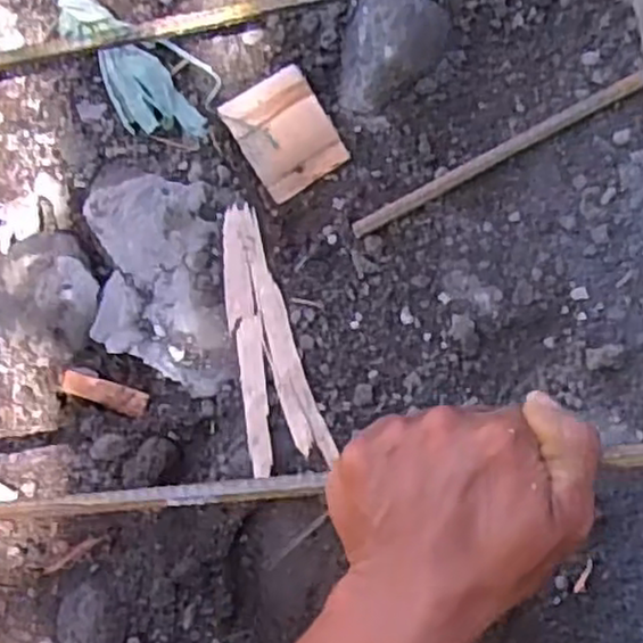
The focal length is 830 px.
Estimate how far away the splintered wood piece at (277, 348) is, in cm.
50.9
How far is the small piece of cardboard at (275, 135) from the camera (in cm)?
52.0
